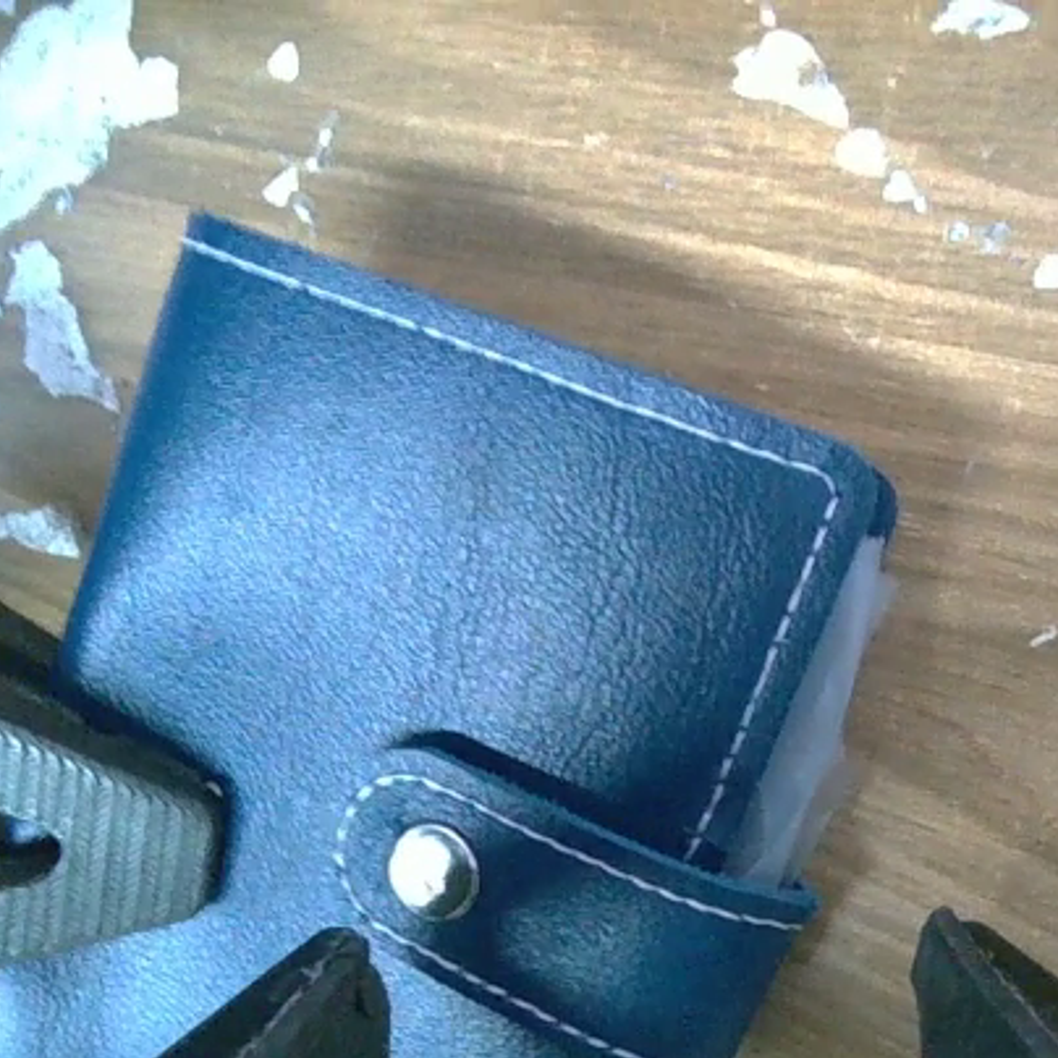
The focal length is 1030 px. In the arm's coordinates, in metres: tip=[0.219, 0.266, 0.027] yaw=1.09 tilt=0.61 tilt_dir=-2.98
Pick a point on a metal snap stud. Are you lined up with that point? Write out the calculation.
Metal snap stud: pixel (430, 862)
Going straight down, the gripper lands at: (653, 984)
Offset right in the image ≈ -0.021 m
Offset up in the image ≈ 0.012 m
Image right, in the arm's axes = (cos(yaw), sin(yaw)) = (cos(1.09), sin(1.09)) = (0.462, 0.887)
Image up, in the arm's axes = (-sin(yaw), cos(yaw)) = (-0.887, 0.462)
Move = offset right · image right + offset up · image up = -0.021 · (0.462, 0.887) + 0.012 · (-0.887, 0.462) = (-0.020, -0.013) m
Target = tip + move = (0.219, 0.266) + (-0.020, -0.013) = (0.199, 0.253) m
Length of the move = √((-0.020)² + (-0.013)²) = 0.024 m
Lined up (within 0.02 m)? 0.024 ≥ 0.02, so no
